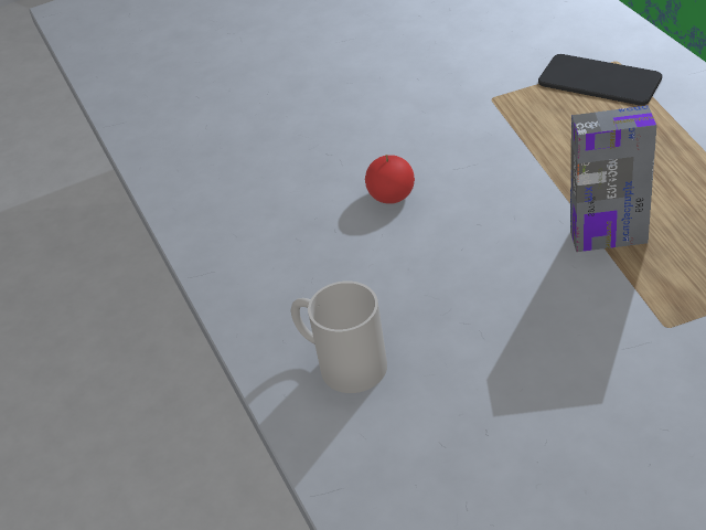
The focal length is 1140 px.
The box at pixel (611,178) sits 129 cm from the camera.
The phone at pixel (600,78) has a depth from the camera of 160 cm.
The spot at pixel (403,183) has a depth from the camera of 144 cm.
The vector from the mug at pixel (345,349) to the spot at pixel (607,218) has a length of 36 cm.
Seen from the camera, the mug at pixel (345,349) lies at a depth of 120 cm.
In this image, the depth of the spot at pixel (660,59) is roughly 163 cm.
The spot at pixel (557,152) is farther from the camera than the spot at pixel (648,176) by 22 cm.
The camera is separated from the spot at pixel (607,218) by 133 cm.
